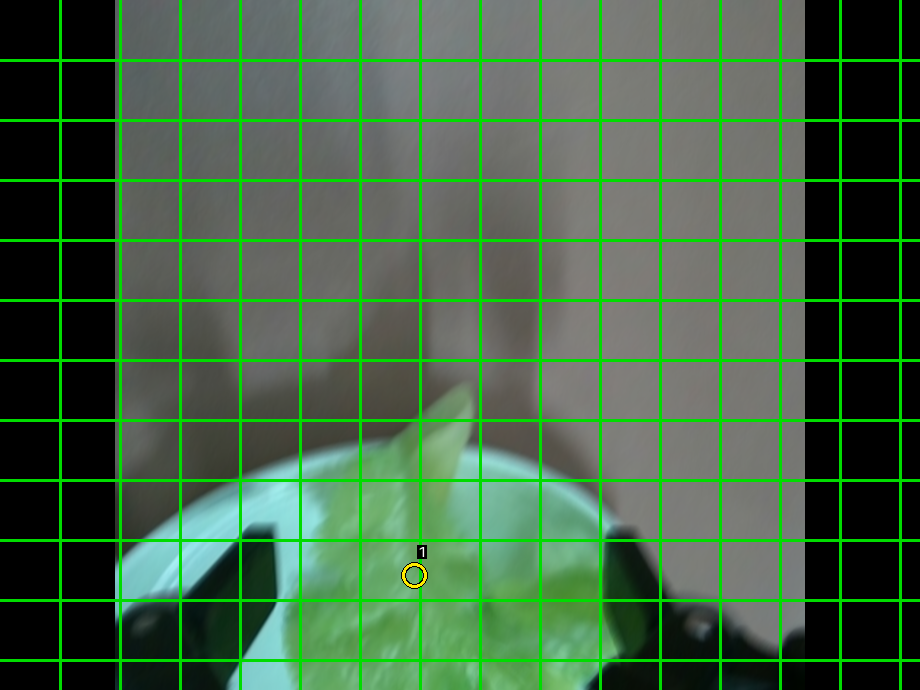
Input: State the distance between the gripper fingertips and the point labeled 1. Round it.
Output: 1cm.
